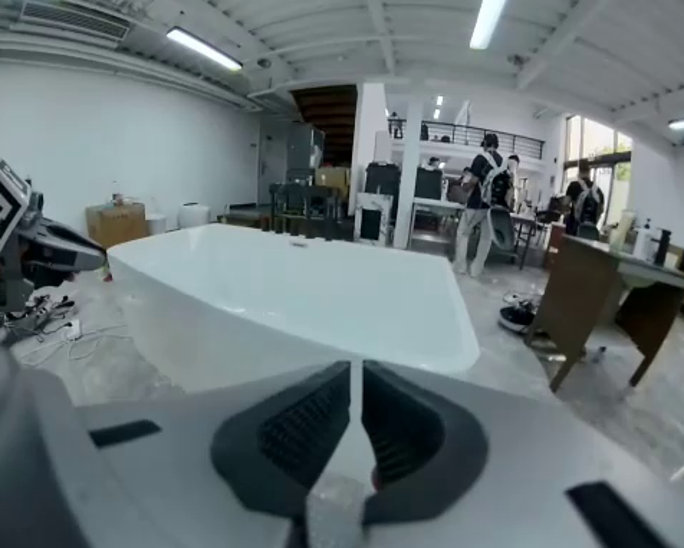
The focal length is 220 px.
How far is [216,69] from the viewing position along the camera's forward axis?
88.02 inches

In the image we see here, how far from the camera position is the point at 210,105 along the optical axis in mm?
2908

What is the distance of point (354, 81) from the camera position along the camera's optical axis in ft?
8.310

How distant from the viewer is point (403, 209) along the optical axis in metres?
2.942

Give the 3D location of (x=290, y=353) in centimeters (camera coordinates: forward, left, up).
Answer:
(41.3, 10.0, -15.5)

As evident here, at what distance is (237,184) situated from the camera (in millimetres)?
4156

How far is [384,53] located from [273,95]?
2.314 metres

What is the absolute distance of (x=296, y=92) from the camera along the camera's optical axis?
3.073 meters

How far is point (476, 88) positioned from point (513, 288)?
2.784 metres

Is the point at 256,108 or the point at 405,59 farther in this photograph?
the point at 256,108

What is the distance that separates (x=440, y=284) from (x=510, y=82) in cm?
349.2

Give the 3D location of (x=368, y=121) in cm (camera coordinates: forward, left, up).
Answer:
(321.5, -43.2, 264.7)

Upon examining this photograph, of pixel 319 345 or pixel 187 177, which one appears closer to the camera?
pixel 319 345

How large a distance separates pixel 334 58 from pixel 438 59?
1.492 meters

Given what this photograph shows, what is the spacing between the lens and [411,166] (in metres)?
2.698

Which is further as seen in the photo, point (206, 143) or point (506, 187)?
point (206, 143)

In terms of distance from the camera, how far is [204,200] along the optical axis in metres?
3.537
